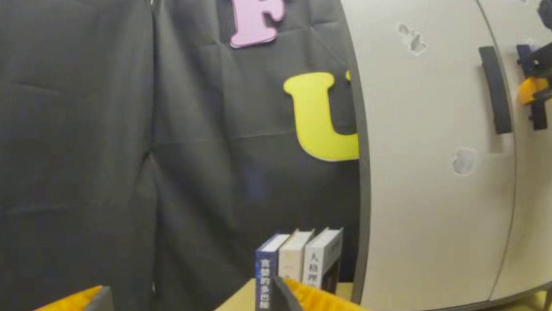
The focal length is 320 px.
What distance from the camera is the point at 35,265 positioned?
60.4 cm

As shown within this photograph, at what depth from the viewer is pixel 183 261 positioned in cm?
116.9

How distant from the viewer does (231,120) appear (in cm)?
114.7

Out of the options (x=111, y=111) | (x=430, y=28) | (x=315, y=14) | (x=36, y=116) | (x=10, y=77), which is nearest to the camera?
(x=430, y=28)

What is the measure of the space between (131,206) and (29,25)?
776 millimetres

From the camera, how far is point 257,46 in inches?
44.94

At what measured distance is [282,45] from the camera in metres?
1.125

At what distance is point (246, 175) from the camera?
1136mm

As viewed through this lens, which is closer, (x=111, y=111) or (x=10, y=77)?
(x=10, y=77)

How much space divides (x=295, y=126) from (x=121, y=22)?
82.2cm

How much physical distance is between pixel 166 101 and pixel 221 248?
0.705 m

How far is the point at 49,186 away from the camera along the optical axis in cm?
68.4

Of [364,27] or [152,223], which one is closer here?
[364,27]

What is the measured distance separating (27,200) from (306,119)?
3.034ft

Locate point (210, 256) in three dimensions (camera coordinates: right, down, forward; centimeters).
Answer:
(-24.5, 46.4, 117.4)

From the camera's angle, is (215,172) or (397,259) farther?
(215,172)

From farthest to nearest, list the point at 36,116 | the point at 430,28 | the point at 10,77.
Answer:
the point at 36,116 > the point at 10,77 > the point at 430,28

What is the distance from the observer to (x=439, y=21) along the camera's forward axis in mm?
444

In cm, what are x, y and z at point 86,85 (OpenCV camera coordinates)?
(-59.5, -25.6, 83.1)

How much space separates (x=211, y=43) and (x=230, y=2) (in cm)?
23.6

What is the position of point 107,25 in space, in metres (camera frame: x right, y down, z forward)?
(-0.602, -0.553, 0.931)

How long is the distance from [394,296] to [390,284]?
0.033m

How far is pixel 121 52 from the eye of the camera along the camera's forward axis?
1003 millimetres
